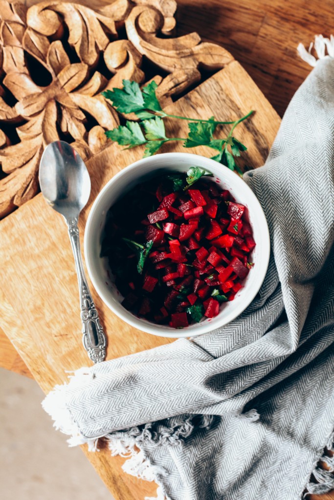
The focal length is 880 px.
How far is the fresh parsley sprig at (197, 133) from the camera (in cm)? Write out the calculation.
Edge pixels: (103, 92), (244, 120)
Actual size across the view ≈ 11.4 cm
Apparent size = √((244 − 103)² + (120 − 92)²) = 144 px
Depth = focal length × actual size ÷ apparent size = 880 × 11.4 ÷ 144 = 69.7 cm
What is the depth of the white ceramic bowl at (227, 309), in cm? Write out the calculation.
Edge pixels: (84, 245), (270, 245)
Actual size across the view ≈ 13.9 cm
Apparent size = 270 − 84 = 186 px
Depth = focal length × actual size ÷ apparent size = 880 × 13.9 ÷ 186 = 65.8 cm
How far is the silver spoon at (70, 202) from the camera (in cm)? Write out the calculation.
Edge pixels: (56, 141), (100, 362)
Actual size across the view ≈ 18.0 cm
Apparent size = √((100 − 56)² + (362 − 141)²) = 225 px
Depth = focal length × actual size ÷ apparent size = 880 × 18.0 ÷ 225 = 70.4 cm
